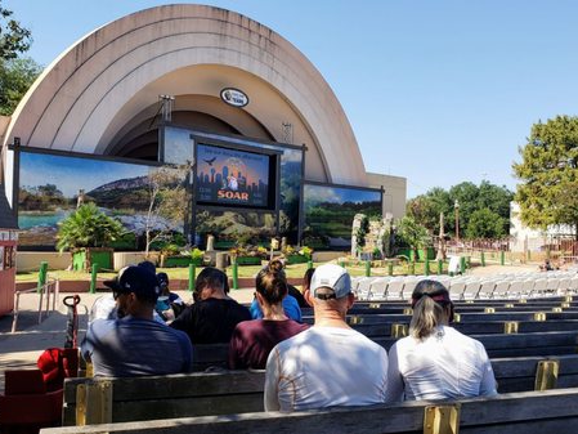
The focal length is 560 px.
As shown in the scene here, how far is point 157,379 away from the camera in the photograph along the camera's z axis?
9.12 feet

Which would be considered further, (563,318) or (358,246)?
(358,246)

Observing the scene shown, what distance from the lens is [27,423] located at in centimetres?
420

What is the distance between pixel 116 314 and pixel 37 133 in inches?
1030

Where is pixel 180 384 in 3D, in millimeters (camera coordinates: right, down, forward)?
(-542, 839, 2811)

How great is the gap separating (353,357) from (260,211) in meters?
34.7

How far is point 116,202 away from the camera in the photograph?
2880cm

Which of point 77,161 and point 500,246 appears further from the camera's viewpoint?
point 500,246

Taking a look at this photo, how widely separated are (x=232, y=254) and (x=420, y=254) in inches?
558

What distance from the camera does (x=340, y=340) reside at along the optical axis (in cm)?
251

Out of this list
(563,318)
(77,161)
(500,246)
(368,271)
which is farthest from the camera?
(500,246)

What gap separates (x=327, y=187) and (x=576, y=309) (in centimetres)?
3294

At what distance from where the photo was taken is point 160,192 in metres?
30.6

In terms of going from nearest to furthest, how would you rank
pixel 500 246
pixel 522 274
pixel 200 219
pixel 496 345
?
pixel 496 345 < pixel 522 274 < pixel 200 219 < pixel 500 246

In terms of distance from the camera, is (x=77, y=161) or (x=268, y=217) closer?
(x=77, y=161)

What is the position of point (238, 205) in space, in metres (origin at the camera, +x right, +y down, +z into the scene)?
(-3.21, -0.74, 35.85)

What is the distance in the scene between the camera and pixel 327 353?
2.47m

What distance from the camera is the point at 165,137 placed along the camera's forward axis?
31261 millimetres

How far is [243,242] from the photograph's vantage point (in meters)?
35.4

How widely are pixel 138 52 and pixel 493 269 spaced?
77.7 feet

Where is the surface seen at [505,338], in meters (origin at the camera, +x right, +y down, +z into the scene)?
(1.70, 0.95, 4.38)

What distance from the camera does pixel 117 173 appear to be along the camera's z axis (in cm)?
2880

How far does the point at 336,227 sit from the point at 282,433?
39203mm
